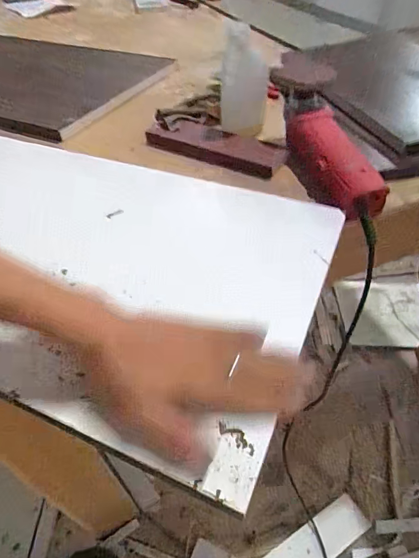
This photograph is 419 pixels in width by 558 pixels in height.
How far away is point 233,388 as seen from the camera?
286 mm

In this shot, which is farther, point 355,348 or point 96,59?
point 355,348

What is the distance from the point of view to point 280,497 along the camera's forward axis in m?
0.923

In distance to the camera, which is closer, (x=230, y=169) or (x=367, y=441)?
(x=230, y=169)

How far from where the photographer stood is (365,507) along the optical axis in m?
0.915

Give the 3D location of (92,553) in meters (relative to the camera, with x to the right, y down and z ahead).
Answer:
(-0.277, 0.650, 0.871)

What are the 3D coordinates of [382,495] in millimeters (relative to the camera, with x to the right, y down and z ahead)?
(438, 550, 933)

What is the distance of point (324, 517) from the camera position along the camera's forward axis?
0.899m

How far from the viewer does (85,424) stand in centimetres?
28.3

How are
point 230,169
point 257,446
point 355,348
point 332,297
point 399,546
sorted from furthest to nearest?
point 332,297 > point 355,348 > point 399,546 > point 230,169 > point 257,446

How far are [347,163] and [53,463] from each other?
1042 millimetres

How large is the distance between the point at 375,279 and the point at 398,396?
1.521ft

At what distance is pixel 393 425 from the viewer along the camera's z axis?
104.8 centimetres

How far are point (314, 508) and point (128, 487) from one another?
0.473 metres

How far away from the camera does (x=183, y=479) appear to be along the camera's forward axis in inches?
10.05

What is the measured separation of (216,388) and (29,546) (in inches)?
36.42

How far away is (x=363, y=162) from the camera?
1.479ft

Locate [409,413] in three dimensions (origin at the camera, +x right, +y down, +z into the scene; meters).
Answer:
(0.584, 0.394, 1.074)

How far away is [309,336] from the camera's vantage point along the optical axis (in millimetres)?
1172

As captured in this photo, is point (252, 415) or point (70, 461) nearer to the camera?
point (252, 415)

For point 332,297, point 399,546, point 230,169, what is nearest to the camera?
point 230,169

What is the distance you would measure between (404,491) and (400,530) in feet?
0.305

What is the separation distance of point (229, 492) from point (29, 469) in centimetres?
98.0
